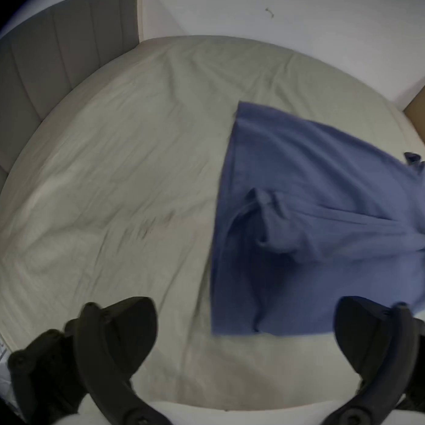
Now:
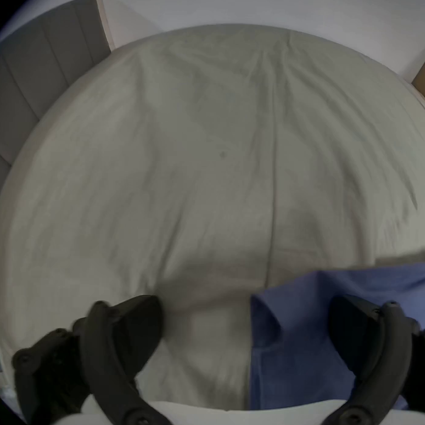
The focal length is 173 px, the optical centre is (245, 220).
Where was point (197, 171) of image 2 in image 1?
[205, 136]
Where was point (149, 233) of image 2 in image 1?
[177, 157]
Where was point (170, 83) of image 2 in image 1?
[194, 87]
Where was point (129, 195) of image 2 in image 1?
[168, 141]
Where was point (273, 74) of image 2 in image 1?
[260, 92]
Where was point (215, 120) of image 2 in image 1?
[218, 115]
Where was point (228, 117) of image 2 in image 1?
[225, 115]
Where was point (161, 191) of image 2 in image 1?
[186, 142]
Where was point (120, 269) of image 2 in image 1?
[158, 170]
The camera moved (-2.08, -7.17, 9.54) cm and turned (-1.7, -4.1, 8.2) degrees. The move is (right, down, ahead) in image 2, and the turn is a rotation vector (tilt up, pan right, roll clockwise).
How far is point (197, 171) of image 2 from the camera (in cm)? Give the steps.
Same point in image 1: (205, 136)
Lens distortion: too large to triangulate
Estimated depth ≈ 9.9 cm
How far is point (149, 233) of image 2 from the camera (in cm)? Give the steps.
Same point in image 1: (177, 157)
Lens distortion: too large to triangulate
Estimated depth ≈ 8.4 cm
